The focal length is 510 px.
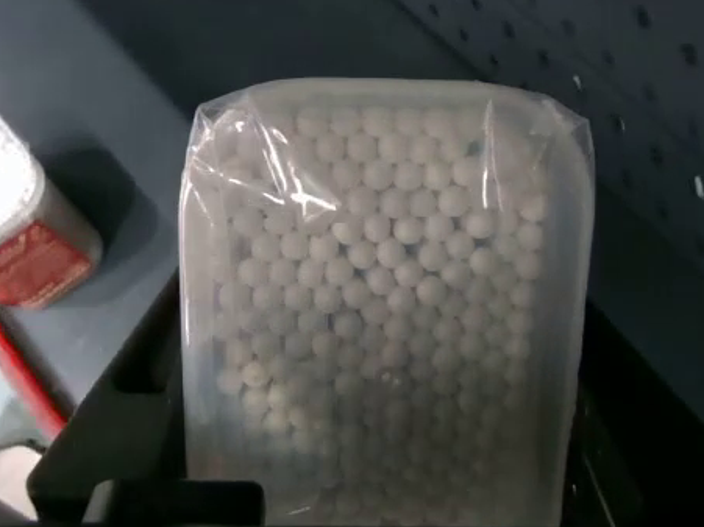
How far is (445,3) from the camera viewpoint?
0.280 m

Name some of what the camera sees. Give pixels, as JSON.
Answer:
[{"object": "held tub", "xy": [387, 292]}]

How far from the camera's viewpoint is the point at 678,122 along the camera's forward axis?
21.7cm

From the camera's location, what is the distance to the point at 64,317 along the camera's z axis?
0.820 feet

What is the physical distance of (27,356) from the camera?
0.793 ft

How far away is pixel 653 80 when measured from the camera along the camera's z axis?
21.4 centimetres

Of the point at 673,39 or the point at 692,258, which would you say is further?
the point at 692,258

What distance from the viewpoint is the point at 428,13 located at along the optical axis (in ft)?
0.961

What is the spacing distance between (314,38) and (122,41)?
0.399 ft

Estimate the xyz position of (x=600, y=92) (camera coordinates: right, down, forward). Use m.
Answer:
(0.113, -0.078, 0.239)

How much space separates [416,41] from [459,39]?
0.034 metres

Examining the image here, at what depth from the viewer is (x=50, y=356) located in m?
0.243

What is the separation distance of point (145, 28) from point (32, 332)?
0.659 feet

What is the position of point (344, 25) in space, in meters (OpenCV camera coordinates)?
(-0.005, -0.151, 0.322)

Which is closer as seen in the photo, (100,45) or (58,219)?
(58,219)

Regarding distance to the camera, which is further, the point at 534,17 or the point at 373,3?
the point at 373,3

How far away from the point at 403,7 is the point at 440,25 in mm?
34

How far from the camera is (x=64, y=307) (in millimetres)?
252
